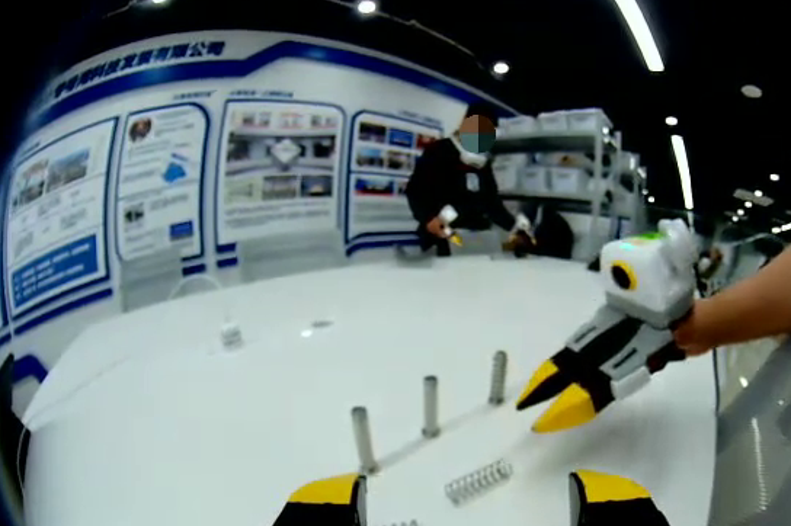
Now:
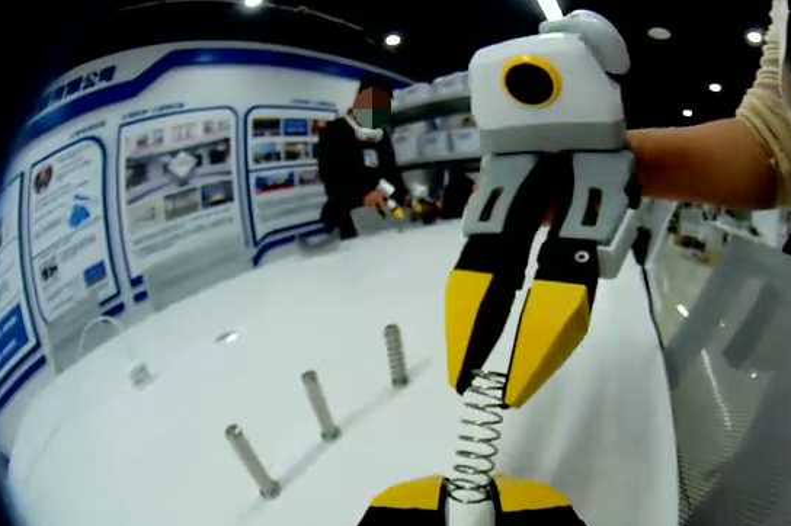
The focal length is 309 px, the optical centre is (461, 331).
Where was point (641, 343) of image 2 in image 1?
[701, 406]
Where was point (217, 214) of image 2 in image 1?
[314, 205]
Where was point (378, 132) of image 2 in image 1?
[482, 159]
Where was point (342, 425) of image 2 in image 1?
[442, 426]
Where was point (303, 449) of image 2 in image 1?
[402, 440]
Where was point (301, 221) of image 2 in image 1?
[395, 229]
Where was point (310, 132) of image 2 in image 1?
[414, 146]
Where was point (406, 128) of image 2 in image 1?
[507, 158]
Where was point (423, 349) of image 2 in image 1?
[517, 377]
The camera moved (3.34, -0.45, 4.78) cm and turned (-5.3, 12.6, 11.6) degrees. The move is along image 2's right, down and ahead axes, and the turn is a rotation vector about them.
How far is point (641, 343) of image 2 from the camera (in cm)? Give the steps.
Match in image 1: (701, 406)
Lens distortion: too large to triangulate
Depth: about 32.6 cm
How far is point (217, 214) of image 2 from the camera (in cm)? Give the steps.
Match in image 1: (314, 205)
Lens distortion: too large to triangulate
Depth: about 149.9 cm
